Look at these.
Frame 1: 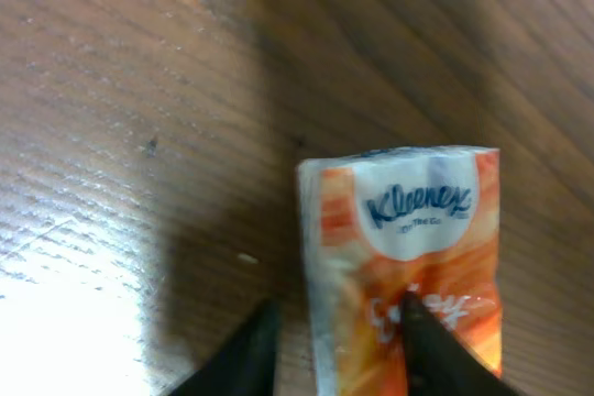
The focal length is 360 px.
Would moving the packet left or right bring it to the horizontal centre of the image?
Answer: left
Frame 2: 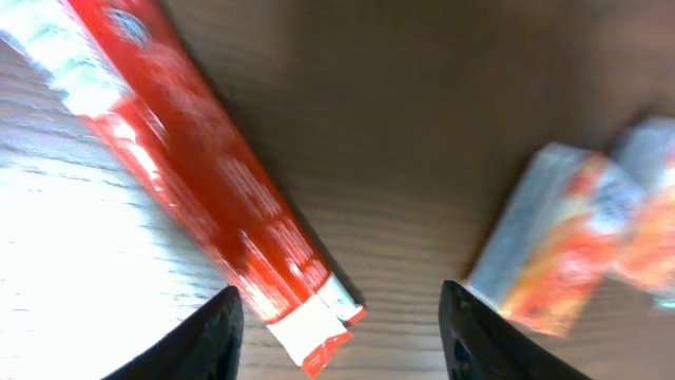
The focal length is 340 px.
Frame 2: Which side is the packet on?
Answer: right
